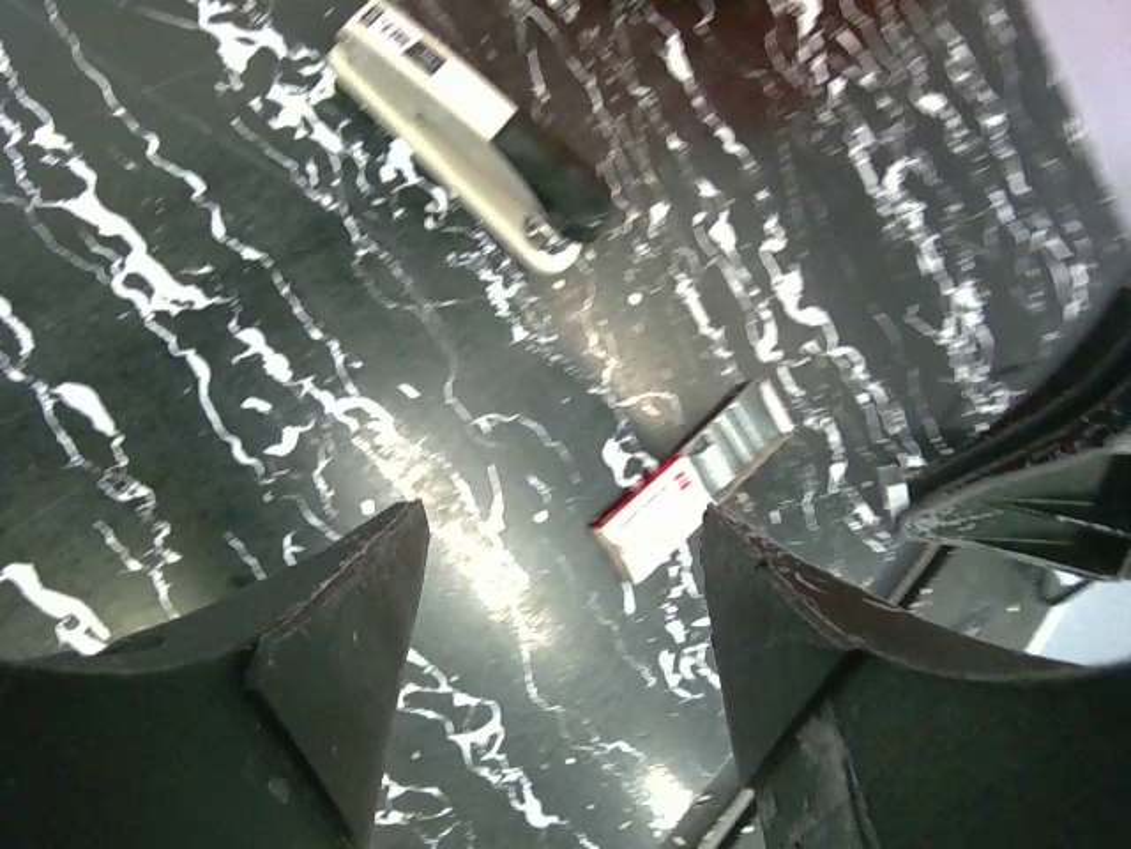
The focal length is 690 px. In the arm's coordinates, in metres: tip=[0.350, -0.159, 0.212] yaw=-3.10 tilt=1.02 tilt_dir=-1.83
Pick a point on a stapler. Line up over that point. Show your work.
Stapler: at (520, 181)
Going straight down, the gripper lands at: (380, 502)
Gap right in the image: about 0.049 m
Gap up in the image: about 0.150 m
Image right, in the arm's axes = (cos(yaw), sin(yaw)) = (cos(-3.10), sin(-3.10)) = (-0.999, -0.042)
Image up, in the arm's axes = (-sin(yaw), cos(yaw)) = (0.042, -0.999)
Move = gap right * image right + gap up * image up = 0.049 * (-0.999, -0.042) + 0.150 * (0.042, -0.999) = (-0.043, -0.152) m
New position = tip + move = (0.350, -0.159) + (-0.043, -0.152) = (0.307, -0.311) m
Length of the move = sqrt((-0.043)^2 + (-0.152)^2) = 0.158 m
Lined up to begin with (within 0.02 m)? 0.158 >= 0.02, so no
